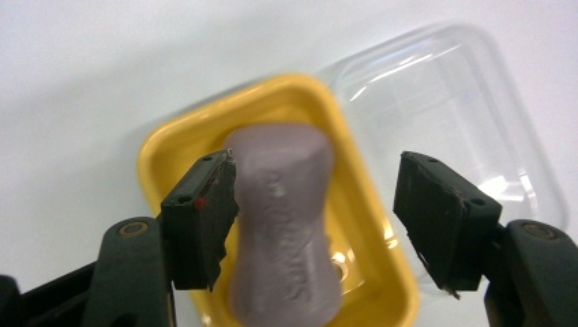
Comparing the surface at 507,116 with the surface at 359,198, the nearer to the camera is the surface at 359,198.
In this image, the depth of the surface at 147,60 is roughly 16 centimetres.
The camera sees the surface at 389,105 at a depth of 17 centimetres.
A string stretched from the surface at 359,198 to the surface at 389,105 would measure 6 centimetres.
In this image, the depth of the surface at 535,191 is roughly 17 centimetres.
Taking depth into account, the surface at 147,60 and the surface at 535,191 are 24 centimetres apart.
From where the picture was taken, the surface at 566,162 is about 18 centimetres away.
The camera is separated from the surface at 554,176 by 18 centimetres.
